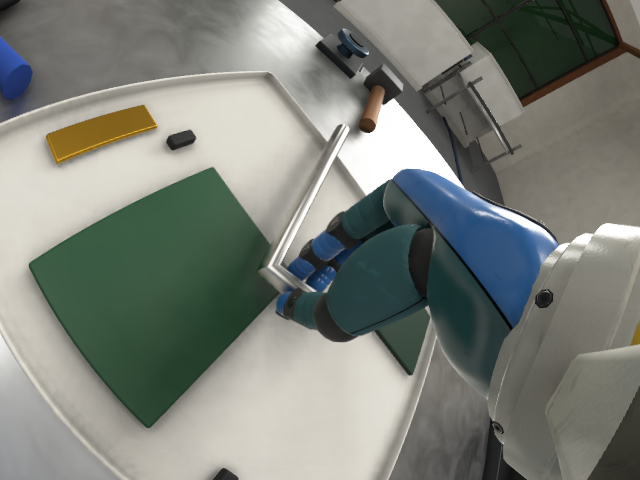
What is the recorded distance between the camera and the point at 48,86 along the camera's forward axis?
0.131m

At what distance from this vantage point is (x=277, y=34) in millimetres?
365

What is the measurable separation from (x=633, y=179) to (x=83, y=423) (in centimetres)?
783.9

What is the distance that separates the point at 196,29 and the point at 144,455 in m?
0.394

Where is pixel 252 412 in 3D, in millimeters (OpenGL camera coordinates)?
(-40, -102, -146)

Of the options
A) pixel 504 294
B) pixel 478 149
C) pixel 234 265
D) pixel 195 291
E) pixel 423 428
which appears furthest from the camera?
pixel 478 149

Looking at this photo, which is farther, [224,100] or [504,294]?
[224,100]

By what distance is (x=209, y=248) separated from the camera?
16.6 cm

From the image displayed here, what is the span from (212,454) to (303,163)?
0.253 m

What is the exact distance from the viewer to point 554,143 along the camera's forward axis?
5.949 meters

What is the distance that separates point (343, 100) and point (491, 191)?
653.4 centimetres

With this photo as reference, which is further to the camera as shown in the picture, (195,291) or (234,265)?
(234,265)

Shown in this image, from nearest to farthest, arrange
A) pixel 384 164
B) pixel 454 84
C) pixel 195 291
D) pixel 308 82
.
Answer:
1. pixel 195 291
2. pixel 308 82
3. pixel 384 164
4. pixel 454 84

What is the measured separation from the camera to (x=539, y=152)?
20.666ft

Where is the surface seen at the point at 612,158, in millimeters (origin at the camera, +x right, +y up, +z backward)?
(6959, 1939, -4144)

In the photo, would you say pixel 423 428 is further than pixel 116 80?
Yes

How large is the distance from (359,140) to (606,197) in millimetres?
7184

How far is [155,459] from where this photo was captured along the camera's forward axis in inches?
3.86

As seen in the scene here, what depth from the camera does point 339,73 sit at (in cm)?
44.5

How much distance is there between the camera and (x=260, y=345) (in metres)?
0.171

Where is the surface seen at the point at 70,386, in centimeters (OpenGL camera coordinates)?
(-11.7, -6.9, -8.7)

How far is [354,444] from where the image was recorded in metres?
0.181

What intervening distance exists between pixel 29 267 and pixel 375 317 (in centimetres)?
15.9
